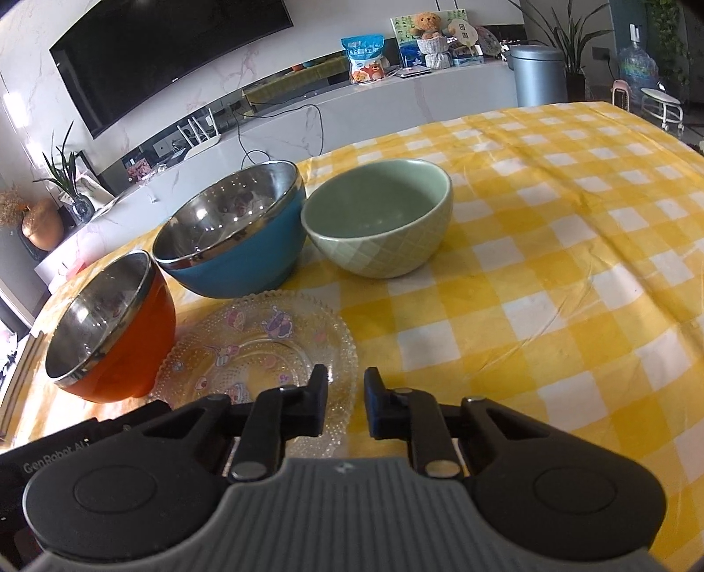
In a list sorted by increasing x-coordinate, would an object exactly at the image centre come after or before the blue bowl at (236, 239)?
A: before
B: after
B: after
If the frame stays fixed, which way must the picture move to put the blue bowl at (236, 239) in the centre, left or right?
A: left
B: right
B: right
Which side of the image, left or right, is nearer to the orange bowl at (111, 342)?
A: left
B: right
A: left
